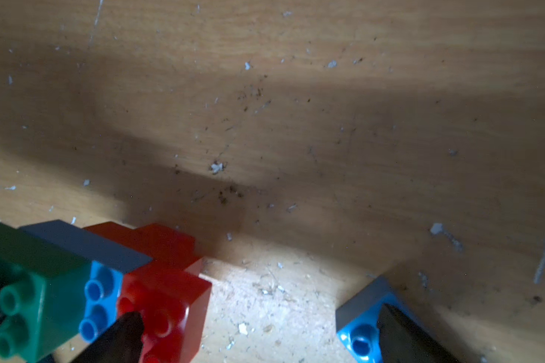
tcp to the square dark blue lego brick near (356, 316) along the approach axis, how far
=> About 1.1cm, forward only.
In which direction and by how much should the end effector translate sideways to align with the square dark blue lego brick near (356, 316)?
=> It's 4.4cm to the right.
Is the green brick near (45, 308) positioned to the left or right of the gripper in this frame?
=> It's left for the green brick near (45, 308).
